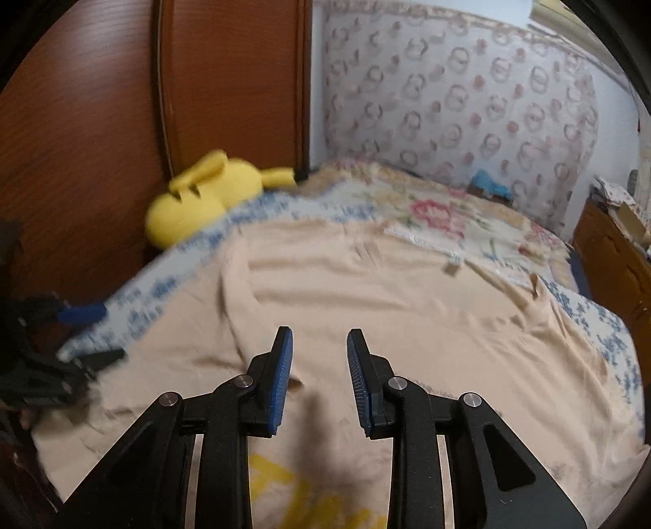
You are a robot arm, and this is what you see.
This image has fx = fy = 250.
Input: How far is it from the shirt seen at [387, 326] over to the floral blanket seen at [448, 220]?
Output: Between the shirt seen at [387, 326] and the floral blanket seen at [448, 220], the distance is 89.3 cm.
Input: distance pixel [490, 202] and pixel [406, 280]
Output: Taking depth into account, pixel [490, 202] and pixel [406, 280] are 123.1 cm apart.
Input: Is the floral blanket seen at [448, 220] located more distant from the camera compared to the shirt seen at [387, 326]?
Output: Yes.
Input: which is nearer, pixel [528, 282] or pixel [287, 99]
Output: Looking at pixel [528, 282] and pixel [287, 99], the camera sits closer to pixel [528, 282].
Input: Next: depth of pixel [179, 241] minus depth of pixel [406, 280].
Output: The depth offset of pixel [179, 241] relative to pixel [406, 280] is 32.1 cm.
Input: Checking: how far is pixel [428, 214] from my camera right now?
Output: Pixel [428, 214] sits 94.4 cm from the camera.
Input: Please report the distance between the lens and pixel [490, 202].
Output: The camera sees pixel [490, 202] at a depth of 107.3 cm.
